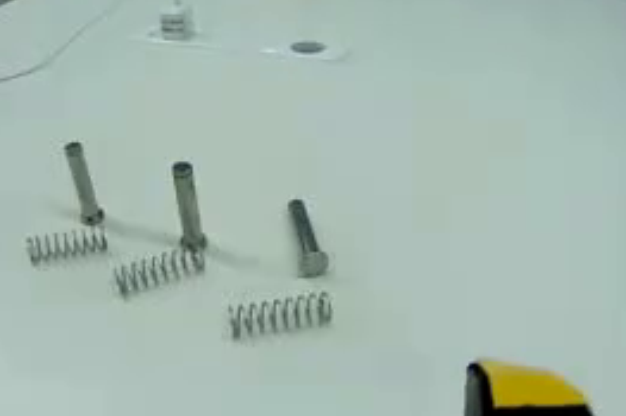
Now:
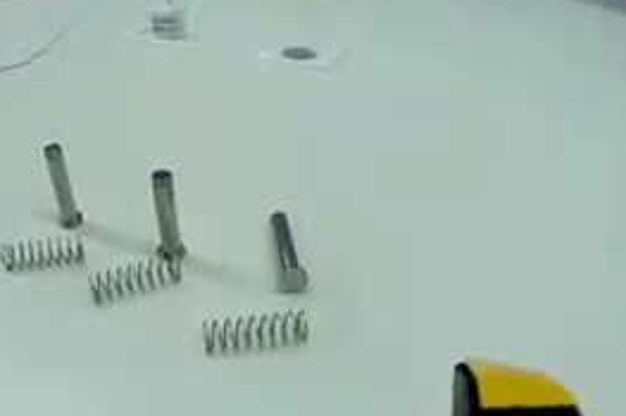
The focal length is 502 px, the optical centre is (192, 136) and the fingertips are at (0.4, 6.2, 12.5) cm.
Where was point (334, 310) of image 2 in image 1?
[356, 291]
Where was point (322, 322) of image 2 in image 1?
[345, 303]
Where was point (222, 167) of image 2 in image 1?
[236, 160]
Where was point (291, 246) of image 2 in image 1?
[311, 231]
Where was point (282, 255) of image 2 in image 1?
[302, 241]
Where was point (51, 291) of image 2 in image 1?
[74, 283]
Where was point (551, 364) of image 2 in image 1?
[558, 361]
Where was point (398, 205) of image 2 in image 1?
[412, 189]
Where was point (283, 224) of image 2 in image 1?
[301, 211]
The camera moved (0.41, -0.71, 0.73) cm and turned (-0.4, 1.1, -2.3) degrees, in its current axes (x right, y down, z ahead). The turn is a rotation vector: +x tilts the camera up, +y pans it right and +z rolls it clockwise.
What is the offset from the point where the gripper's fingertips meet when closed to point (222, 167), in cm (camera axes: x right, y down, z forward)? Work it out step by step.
Same point in image 1: (236, 160)
Lens distortion: small
Without the rotation = (236, 160) rotated by (0.4, -1.1, 2.3) degrees = (225, 158)
Parallax in y = 158 - 167 = -9 px, too small to triangulate
Depth by eye: about 37.4 cm
Right of the camera = (x - centre x) * depth / focal length = (222 - 192) * 37.4 / 502 = 2.2 cm
Down from the camera = (y - centre y) * depth / focal length = (167 - 136) * 37.4 / 502 = 2.3 cm
From the fingertips = (right, down, depth) - fingertips = (2.2, 2.3, 37.4) - (0.4, 6.2, 12.5) = (1.8, -3.9, 24.9) cm
Is that point where the fingertips would close? no
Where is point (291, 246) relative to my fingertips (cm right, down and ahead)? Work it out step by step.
Same point in image 1: (311, 231)
Lens distortion: small
Without the rotation = (311, 231) rotated by (0.4, -1.1, 2.3) degrees = (297, 231)
Parallax in y = 231 - 246 = -15 px
Pixels from centre = 231 - 136 = 95 px
Depth = (focal length * move down - pixels from centre * move ahead) / parallax = (502 * (-0.71) - 95 * 0.73) / (-15) = (-356.42 - 69.35) / (-15) = -425.77 / (-15) = 28.4 cm
Right of the camera: about 5.8 cm
Down from the camera: about 6.4 cm
From the fingertips = (right, down, depth) - fingertips = (5.8, 6.4, 28.4) - (0.4, 6.2, 12.5) = (5.4, 0.2, 15.9) cm
Is that point where the fingertips would close? no
